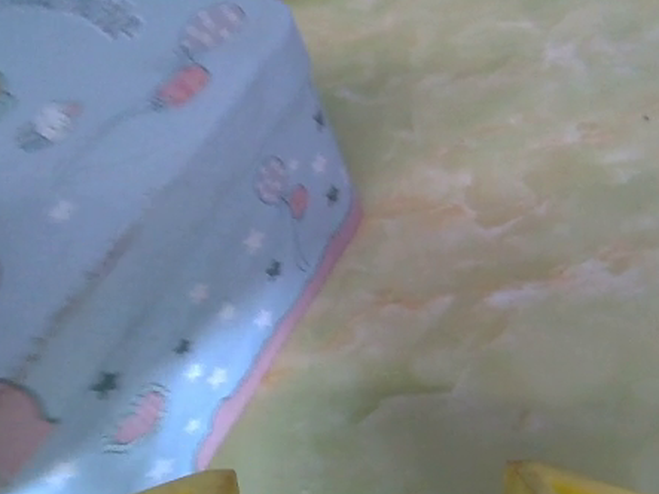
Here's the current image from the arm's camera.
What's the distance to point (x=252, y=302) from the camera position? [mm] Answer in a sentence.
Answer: As far as I can tell, point (x=252, y=302) is 154 mm from the camera.
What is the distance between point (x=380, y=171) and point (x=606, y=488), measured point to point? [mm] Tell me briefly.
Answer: The distance from point (x=380, y=171) to point (x=606, y=488) is 141 mm.
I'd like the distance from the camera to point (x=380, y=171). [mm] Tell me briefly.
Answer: Point (x=380, y=171) appears at a camera distance of 202 mm.
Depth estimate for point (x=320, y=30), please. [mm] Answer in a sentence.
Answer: Seen from the camera, point (x=320, y=30) lies at a depth of 258 mm.
